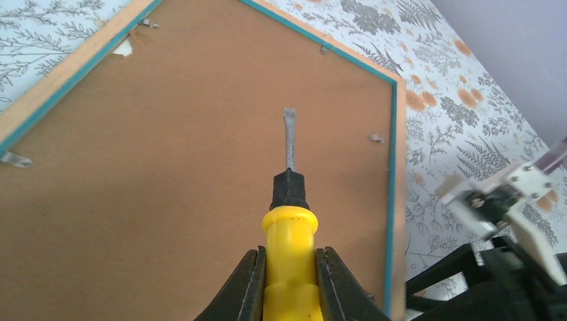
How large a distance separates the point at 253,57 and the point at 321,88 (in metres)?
0.089

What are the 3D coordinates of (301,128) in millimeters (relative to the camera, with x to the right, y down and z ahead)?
(17, -33, 306)

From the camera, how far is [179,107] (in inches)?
10.28

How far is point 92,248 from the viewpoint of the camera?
0.193 m

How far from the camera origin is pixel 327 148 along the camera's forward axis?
30.7 centimetres

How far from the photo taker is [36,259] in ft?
0.589

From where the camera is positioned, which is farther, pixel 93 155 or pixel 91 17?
pixel 91 17

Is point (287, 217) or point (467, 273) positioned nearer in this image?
point (287, 217)

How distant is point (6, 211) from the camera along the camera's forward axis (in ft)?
0.607

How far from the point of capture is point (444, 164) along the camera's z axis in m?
0.391

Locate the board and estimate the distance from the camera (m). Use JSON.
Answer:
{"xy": [201, 154], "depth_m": 0.247}

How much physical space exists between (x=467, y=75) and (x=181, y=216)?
58.2 cm

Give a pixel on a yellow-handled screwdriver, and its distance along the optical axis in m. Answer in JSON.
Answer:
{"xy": [289, 244], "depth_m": 0.087}

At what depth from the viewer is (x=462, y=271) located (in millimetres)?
243

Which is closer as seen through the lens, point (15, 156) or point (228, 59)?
point (15, 156)

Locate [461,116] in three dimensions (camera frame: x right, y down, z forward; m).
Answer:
(0.289, -0.070, 0.469)

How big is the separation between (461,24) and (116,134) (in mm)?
753

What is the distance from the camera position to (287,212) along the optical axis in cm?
9.3

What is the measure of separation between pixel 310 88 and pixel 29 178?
27.1 centimetres
